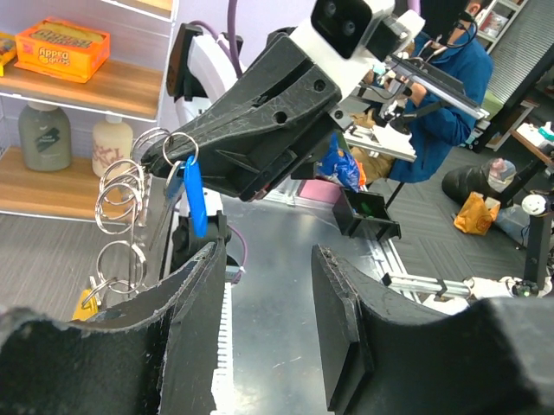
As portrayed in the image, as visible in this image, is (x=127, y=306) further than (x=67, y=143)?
No

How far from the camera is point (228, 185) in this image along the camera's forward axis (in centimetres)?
23.2

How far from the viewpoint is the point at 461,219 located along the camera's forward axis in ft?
9.811

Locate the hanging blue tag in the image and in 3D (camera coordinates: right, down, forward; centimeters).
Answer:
[195, 196], at (-4.4, -0.7, 17.9)

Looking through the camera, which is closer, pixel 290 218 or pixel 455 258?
pixel 290 218

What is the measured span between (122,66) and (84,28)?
0.082m

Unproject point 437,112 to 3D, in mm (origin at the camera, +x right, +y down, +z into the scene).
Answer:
(624, -378, 1318)

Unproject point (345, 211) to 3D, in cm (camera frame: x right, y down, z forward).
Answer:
(18.0, 0.5, 89.9)

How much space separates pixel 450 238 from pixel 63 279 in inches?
112.14

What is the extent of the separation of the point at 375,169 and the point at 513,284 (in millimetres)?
830

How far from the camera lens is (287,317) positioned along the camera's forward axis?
652mm

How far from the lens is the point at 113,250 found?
2.073 ft

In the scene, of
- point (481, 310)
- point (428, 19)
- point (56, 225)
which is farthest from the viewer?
point (428, 19)

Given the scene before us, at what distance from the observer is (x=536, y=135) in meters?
2.517

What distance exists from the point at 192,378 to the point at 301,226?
79.1 centimetres

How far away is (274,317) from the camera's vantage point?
2.110ft

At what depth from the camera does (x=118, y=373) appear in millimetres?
52

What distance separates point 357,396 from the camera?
7.7cm

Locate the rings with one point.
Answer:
[121,194]
